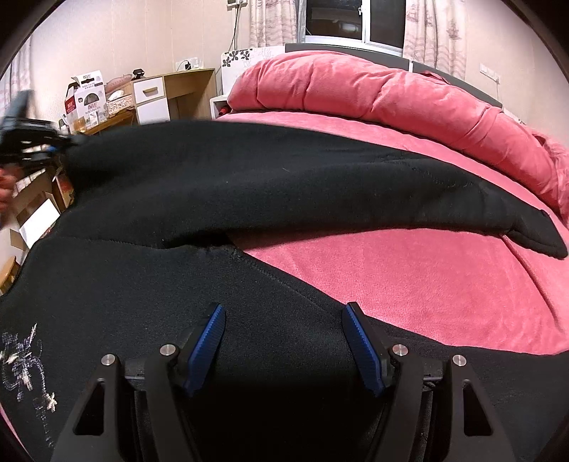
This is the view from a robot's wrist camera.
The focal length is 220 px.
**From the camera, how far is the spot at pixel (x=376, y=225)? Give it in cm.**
around 15.8cm

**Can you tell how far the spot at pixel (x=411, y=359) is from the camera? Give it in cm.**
around 5.9cm

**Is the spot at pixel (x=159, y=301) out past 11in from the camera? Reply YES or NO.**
NO

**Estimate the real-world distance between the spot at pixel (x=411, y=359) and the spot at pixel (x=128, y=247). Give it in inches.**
around 8.1in

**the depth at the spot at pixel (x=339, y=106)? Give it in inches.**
around 18.0in

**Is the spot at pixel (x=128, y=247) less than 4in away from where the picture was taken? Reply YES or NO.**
NO

